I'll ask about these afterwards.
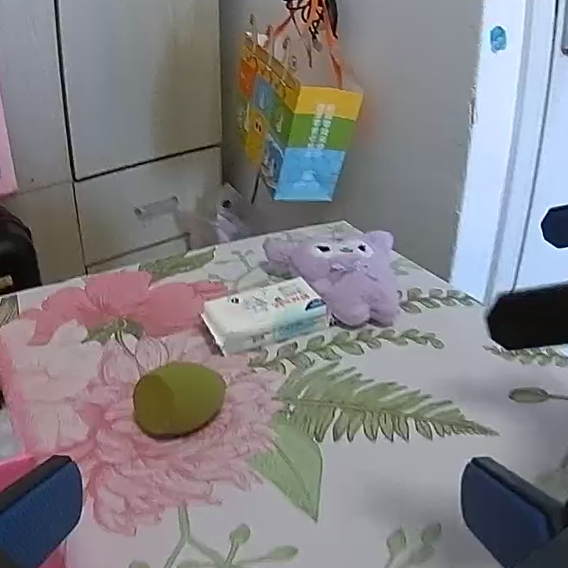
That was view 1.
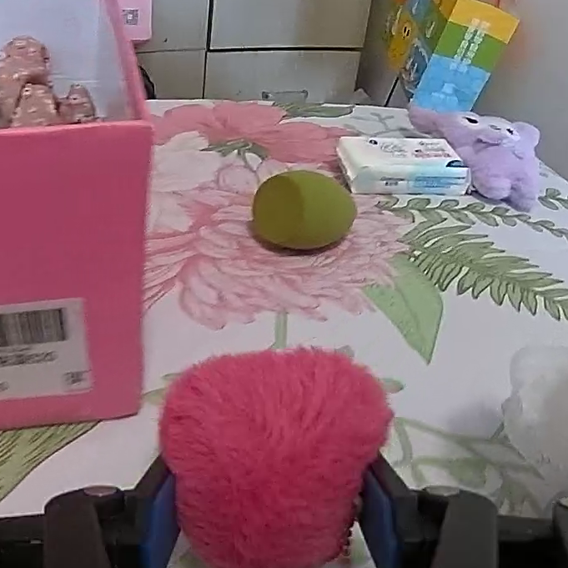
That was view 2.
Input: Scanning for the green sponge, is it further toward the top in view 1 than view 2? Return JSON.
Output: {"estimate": "no"}
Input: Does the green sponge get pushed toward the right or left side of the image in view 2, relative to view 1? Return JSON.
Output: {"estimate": "right"}
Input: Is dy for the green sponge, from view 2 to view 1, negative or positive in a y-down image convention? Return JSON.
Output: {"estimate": "positive"}
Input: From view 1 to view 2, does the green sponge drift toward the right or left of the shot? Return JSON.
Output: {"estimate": "right"}
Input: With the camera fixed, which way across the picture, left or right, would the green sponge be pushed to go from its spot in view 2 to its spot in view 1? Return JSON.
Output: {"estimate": "left"}
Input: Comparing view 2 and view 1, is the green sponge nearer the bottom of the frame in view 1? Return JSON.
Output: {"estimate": "yes"}
